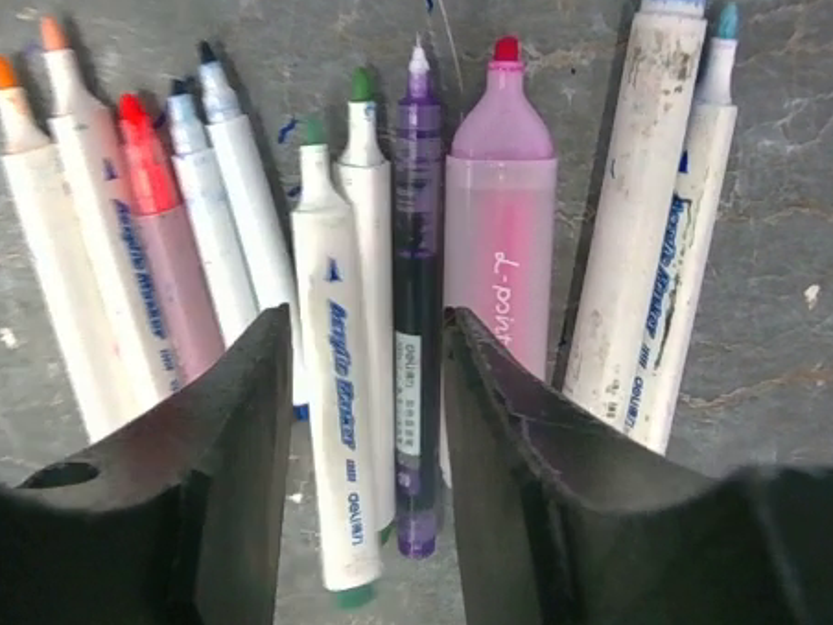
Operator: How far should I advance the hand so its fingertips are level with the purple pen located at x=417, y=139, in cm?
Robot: Something like 4.3 cm.
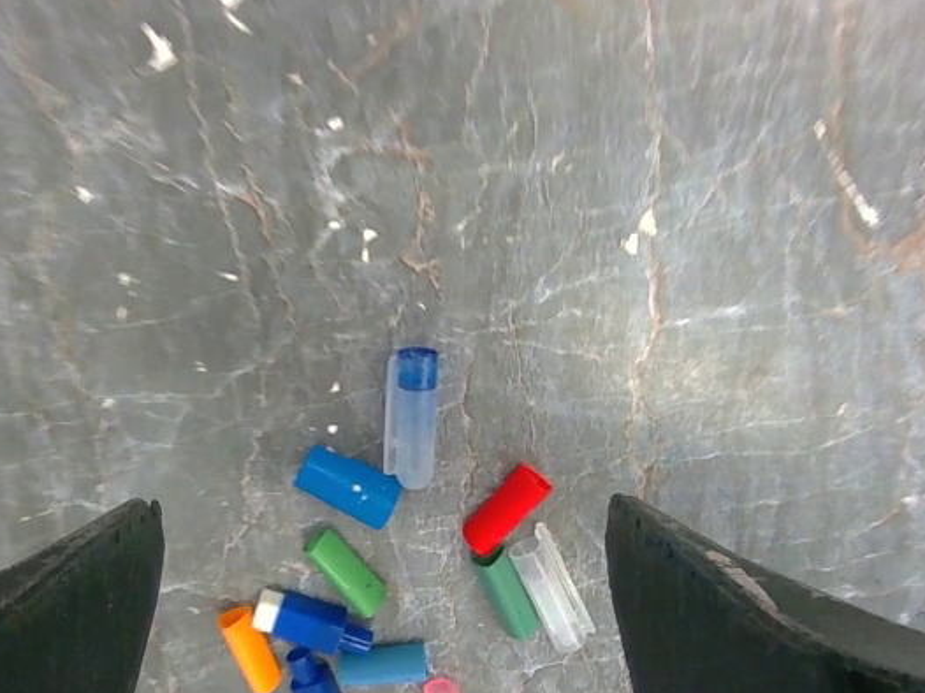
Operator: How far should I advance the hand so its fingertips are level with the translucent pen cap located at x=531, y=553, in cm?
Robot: Something like 3.9 cm.
